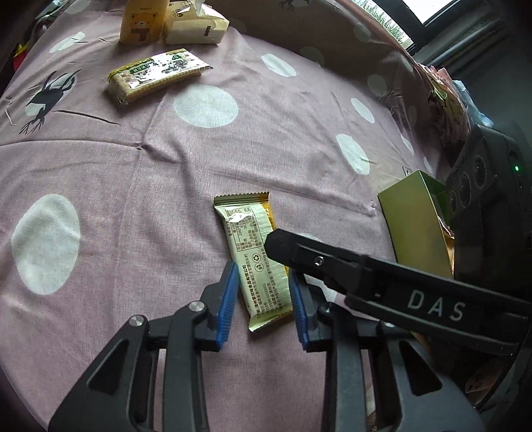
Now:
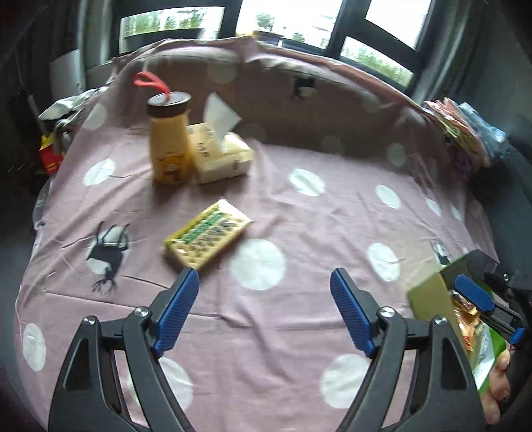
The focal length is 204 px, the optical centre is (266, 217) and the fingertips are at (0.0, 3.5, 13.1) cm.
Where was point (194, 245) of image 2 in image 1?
[138, 75]
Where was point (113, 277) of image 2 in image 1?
[45, 115]
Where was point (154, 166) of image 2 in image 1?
[123, 27]
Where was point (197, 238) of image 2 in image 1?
[144, 70]
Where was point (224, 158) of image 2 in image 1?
[197, 21]
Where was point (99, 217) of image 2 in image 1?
[52, 69]
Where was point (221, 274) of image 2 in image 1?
[160, 106]
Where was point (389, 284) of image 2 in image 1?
[358, 176]
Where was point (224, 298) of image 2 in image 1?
[155, 127]
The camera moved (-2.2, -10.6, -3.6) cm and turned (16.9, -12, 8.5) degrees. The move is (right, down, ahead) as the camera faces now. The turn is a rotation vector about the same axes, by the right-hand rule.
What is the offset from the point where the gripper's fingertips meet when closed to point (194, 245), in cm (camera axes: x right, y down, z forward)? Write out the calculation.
In image 1: (138, 75)
Lens distortion: too large to triangulate
Depth ≈ 22.5 cm
Right of the camera ≈ -8.4 cm
Down from the camera ≈ 3.3 cm
Offset = (right, down, depth) - fingertips = (-8.4, 3.3, 22.5) - (0.0, 3.5, 13.1) = (-8.4, -0.2, 9.4) cm
Between the fingers? no
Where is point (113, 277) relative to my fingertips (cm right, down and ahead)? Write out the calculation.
In image 1: (45, 115)
Lens distortion: too large to triangulate
Depth ≈ 18.5 cm
Right of the camera ≈ -18.3 cm
Down from the camera ≈ 7.2 cm
Offset = (right, down, depth) - fingertips = (-18.3, 7.2, 18.5) - (0.0, 3.5, 13.1) = (-18.3, 3.7, 5.4) cm
Between the fingers? no
